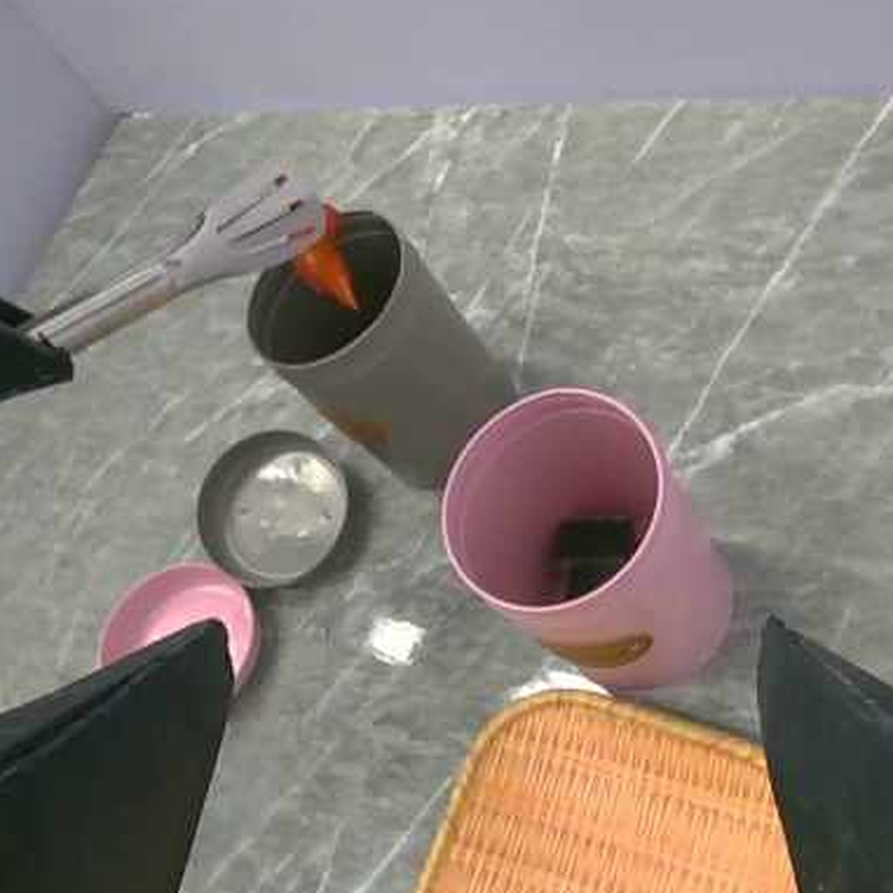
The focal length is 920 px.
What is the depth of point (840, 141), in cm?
60.8
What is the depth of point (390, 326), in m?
0.491
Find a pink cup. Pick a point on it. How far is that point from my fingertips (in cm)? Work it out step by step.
Where the fingertips would meet: at (488, 644), depth ≈ 14.9 cm
Pink cup: at (563, 453), depth ≈ 46.7 cm
Forward = object depth − fingertip depth = 46.7 − 14.9 = 31.8 cm
Right of the fingertips ≈ 2.7 cm
Down from the fingertips ≈ -5.7 cm
Total distance = √(forward² + right² + down²) = √(31.8² + 2.7² + (-5.7)²) = 32.4 cm
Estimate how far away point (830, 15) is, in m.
0.576
